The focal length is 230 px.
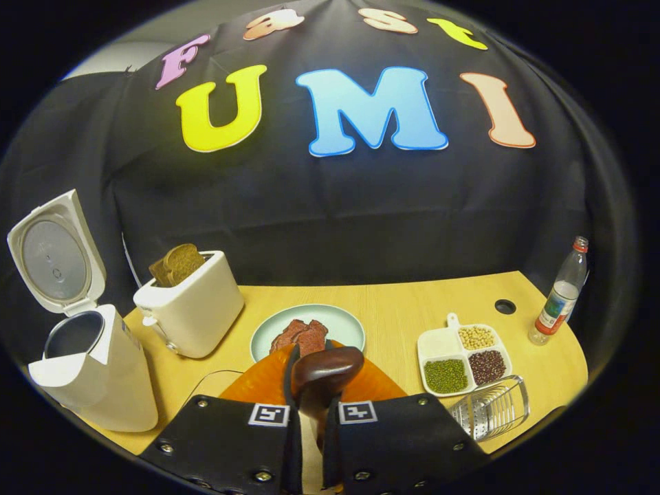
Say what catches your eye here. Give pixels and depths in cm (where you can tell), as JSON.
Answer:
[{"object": "metal chopstick holder", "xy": [491, 407]}, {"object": "wooden spoon", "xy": [326, 371], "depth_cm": 7.9}, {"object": "divided dish", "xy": [465, 361], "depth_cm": 24.8}]

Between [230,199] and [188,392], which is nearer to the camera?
[188,392]

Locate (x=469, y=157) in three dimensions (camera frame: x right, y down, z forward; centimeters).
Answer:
(35.1, -25.0, 42.4)

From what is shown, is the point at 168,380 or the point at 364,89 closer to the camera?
the point at 168,380

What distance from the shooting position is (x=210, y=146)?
0.489m

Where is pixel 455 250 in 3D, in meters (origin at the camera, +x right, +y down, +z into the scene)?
(0.327, 0.007, 0.510)

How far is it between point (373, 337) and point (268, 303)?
27.5 cm

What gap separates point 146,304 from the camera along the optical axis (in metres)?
0.256

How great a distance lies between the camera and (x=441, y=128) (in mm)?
413

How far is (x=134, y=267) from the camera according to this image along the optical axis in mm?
636

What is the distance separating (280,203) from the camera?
53.8 centimetres

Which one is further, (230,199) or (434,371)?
(230,199)

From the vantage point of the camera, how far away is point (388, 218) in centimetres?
51.4

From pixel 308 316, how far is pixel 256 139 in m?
0.498

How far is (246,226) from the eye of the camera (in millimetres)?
571

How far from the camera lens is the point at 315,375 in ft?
0.254

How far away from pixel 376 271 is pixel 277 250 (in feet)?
0.894

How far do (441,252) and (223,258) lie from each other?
51.9cm
